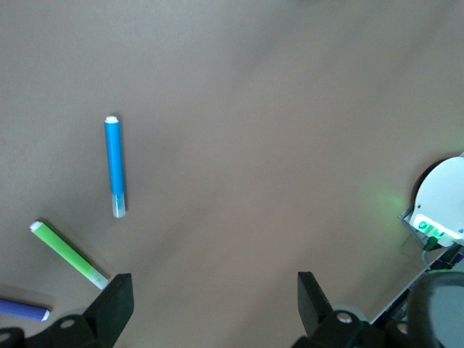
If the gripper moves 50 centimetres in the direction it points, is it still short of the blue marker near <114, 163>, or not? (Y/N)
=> N
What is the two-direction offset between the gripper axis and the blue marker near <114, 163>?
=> You'd move 13.2 centimetres to the left and 5.3 centimetres up.
